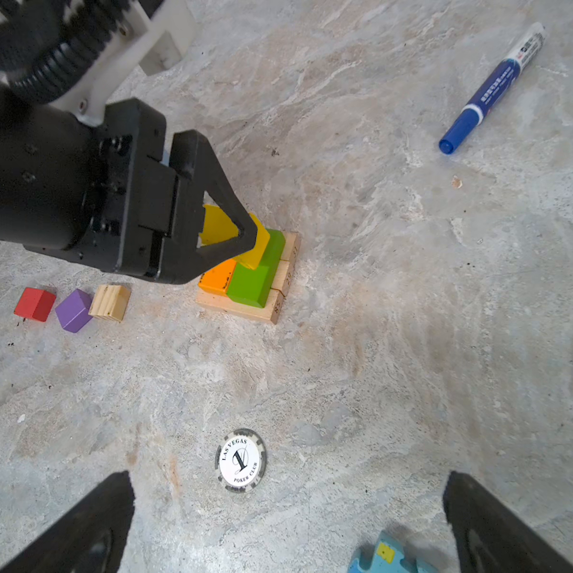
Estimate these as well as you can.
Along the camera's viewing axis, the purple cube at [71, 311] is 32.0 cm out.
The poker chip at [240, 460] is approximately 4.0 cm in width.
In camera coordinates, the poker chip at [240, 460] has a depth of 23.7 cm.
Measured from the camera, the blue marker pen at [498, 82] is 26.6 cm away.
